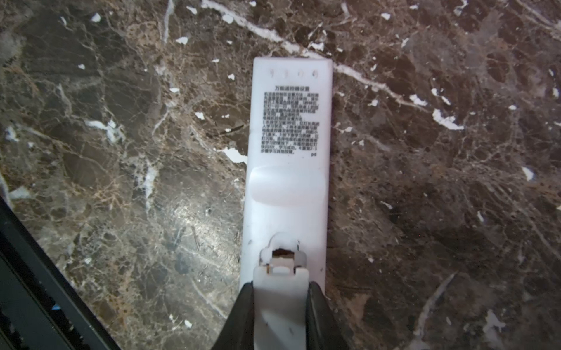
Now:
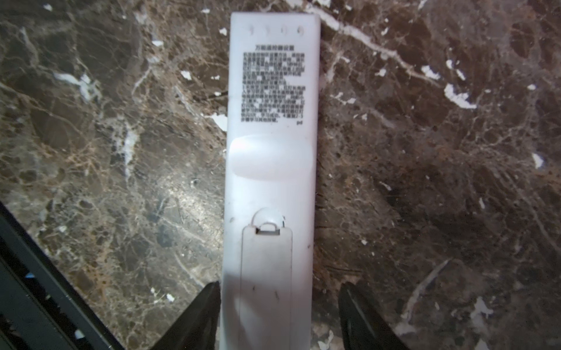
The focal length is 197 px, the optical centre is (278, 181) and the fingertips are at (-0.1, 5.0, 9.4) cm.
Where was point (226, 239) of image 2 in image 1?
[244, 261]
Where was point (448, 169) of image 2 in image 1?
[444, 186]
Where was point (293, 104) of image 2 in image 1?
[308, 138]
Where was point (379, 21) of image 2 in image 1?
[368, 59]
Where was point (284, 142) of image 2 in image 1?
[299, 171]
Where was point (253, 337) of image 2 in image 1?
out of view
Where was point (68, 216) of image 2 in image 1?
[93, 248]
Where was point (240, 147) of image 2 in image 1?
[259, 176]
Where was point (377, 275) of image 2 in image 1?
[386, 292]
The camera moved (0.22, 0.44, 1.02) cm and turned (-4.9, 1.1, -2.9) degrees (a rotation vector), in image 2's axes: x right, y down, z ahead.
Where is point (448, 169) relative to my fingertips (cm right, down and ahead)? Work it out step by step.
In image 1: (444, 186)
Lens distortion: small
Without the rotation = (444, 186) rotated by (4.9, -1.1, 2.9) degrees = (438, 177)
Parallax in x = 438 - 448 = -10 px
Pixels from centre = 438 - 278 = 160 px
Depth = (focal length * move right - pixels from centre * move ahead) / parallax = (197 * 0.22 - 160 * 1.02) / (-10) = (43.34 - 163.2) / (-10) = -119.86 / (-10) = 12.0 cm
Right of the camera = (x - centre x) * depth / focal length = (448 - 278) * 12.0 / 197 = 10.4 cm
Down from the camera = (y - centre y) * depth / focal length = (169 - 181) * 12.0 / 197 = -0.7 cm
From the fingertips = (right, down, depth) - fingertips = (10.4, -0.7, 12.0) - (-0.1, 5.0, 9.4) = (10.5, -5.7, 2.6) cm
If I closed now, would that point be between the fingertips? no
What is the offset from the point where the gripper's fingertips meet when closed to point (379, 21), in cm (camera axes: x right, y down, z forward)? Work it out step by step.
In image 1: (368, 59)
Lens distortion: small
Without the rotation = (368, 59) rotated by (4.9, -1.1, 2.9) degrees = (375, 41)
Parallax in y = 41 - 21 = 20 px
Pixels from centre = 41 - 181 = -140 px
Depth = (focal length * move down - pixels from centre * move ahead) / parallax = (197 * 0.44 - (-140) * 1.02) / 20 = (86.68 - (-142.8)) / 20 = 229.48 / 20 = 11.5 cm
Right of the camera ~ 5.9 cm
Down from the camera ~ -8.8 cm
From the fingertips = (right, down, depth) - fingertips = (5.9, -8.8, 11.5) - (-0.1, 5.0, 9.4) = (6.0, -13.8, 2.1) cm
If I closed now, would that point be between the fingertips? no
